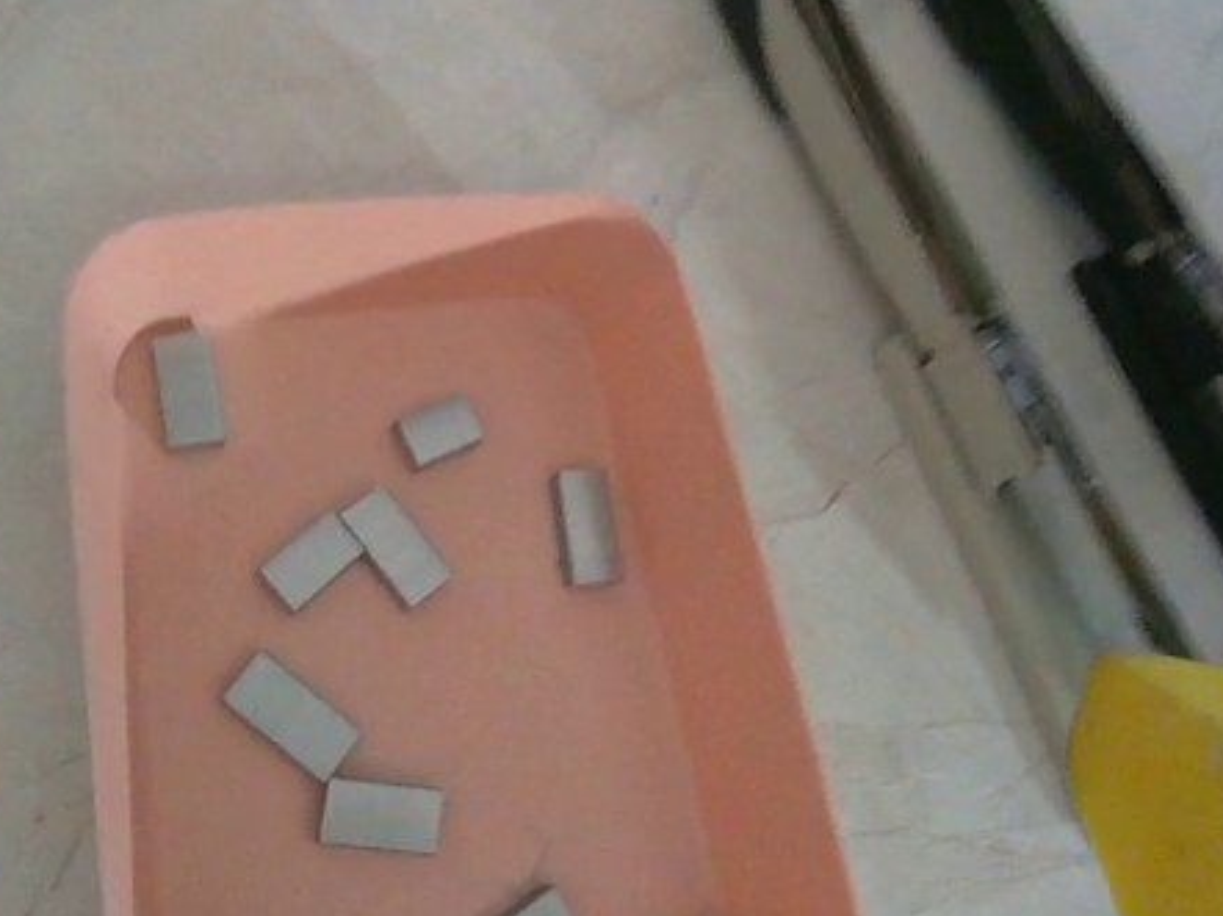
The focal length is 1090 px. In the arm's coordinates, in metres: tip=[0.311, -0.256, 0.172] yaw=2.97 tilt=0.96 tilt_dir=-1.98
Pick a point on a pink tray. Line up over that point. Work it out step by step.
Pink tray: at (610, 737)
Spot straight below the gripper: (288, 790)
Gap right in the image ≈ 0.070 m
Gap up in the image ≈ 0.011 m
Image right, in the arm's axes = (cos(yaw), sin(yaw)) = (cos(2.97), sin(2.97)) = (-0.985, 0.171)
Image up, in the arm's axes = (-sin(yaw), cos(yaw)) = (-0.171, -0.985)
Move = gap right × image right + gap up × image up = 0.070 × (-0.985, 0.171) + 0.011 × (-0.171, -0.985) = (-0.071, 0.001) m
Target = tip + move = (0.311, -0.256) + (-0.071, 0.001) = (0.240, -0.255) m
Distance to move = √((-0.071)² + 0.001²) = 0.071 m
Lined up before moving (within 0.02 m)? 0.071 ≥ 0.02, so no
